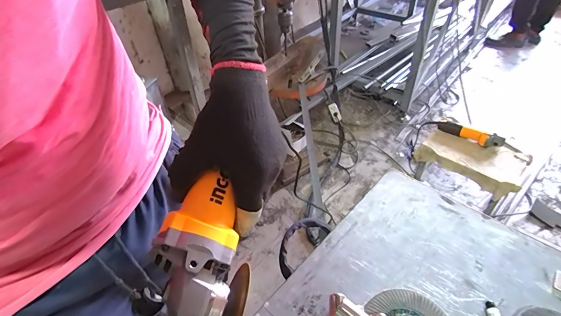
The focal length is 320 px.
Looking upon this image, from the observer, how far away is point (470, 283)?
359mm

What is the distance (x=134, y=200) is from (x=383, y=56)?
230.3cm

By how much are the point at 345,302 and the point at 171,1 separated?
97.8 centimetres

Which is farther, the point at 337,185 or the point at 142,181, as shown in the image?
the point at 337,185

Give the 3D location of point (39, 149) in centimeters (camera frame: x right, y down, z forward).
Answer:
(-18.4, -0.6, 24.1)

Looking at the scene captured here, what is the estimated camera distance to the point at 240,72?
0.312 m

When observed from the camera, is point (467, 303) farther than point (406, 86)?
No

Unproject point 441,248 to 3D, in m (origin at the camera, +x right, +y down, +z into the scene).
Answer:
(0.200, 0.112, 0.392)

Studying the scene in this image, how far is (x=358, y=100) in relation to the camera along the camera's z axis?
7.381 feet

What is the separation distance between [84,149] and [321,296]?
0.934 feet

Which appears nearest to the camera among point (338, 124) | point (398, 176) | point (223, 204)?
point (223, 204)

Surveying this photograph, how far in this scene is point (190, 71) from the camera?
1.106 m

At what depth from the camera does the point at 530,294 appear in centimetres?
34.5

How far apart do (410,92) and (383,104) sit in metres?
0.214

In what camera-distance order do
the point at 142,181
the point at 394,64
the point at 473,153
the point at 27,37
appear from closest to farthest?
1. the point at 27,37
2. the point at 142,181
3. the point at 473,153
4. the point at 394,64

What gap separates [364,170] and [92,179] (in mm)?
1573

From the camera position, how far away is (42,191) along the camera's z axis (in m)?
0.260

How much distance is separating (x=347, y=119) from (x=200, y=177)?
6.412ft

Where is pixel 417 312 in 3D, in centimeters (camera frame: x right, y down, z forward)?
(14.2, 16.1, 32.8)

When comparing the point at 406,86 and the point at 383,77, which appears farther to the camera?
the point at 383,77

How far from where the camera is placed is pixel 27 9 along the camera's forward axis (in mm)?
178

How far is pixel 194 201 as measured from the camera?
30.8cm

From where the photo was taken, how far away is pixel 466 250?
389 millimetres
